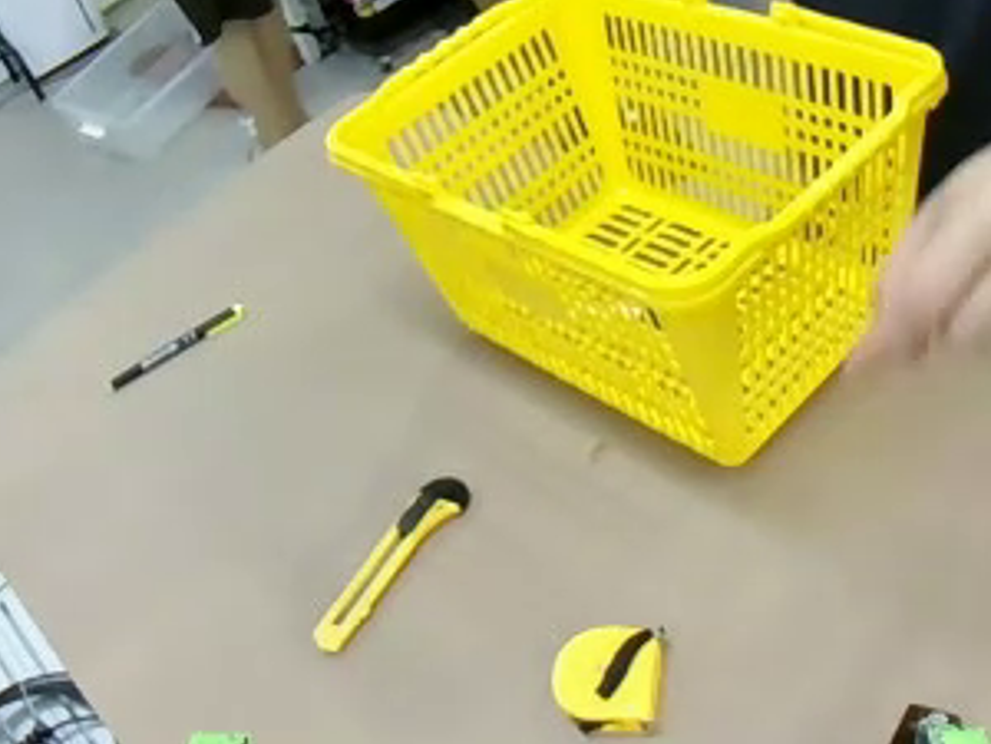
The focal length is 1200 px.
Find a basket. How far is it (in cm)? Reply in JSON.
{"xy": [652, 186], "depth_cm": 95.5}
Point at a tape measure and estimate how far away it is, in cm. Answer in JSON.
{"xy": [609, 672], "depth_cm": 64.2}
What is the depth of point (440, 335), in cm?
91.9
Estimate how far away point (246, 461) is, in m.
0.877
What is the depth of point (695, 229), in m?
0.918
